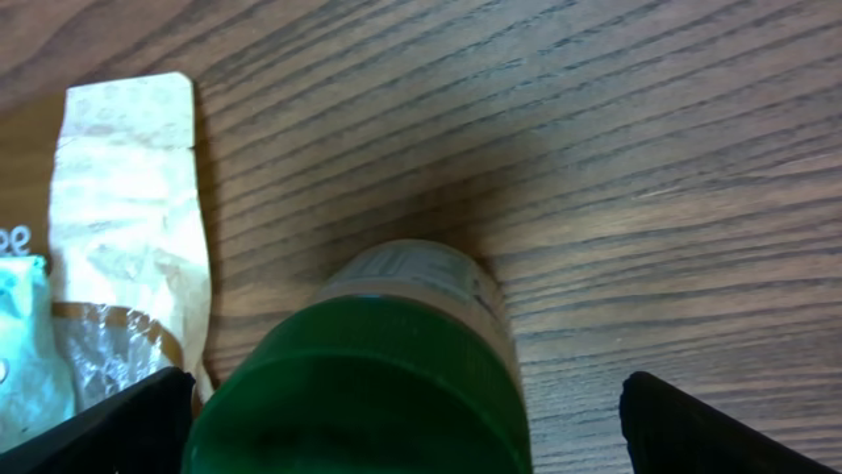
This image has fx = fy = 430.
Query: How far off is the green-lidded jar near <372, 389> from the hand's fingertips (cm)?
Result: 3.0 centimetres.
